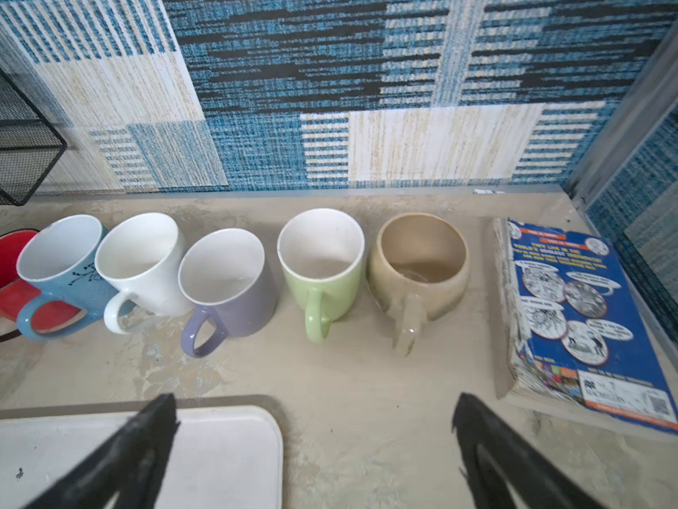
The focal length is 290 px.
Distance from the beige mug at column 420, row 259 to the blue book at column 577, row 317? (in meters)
Approx. 0.155 m.

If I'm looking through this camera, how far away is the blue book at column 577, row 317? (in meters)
Approx. 0.305 m.

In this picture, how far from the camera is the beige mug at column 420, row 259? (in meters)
Approx. 0.357 m.

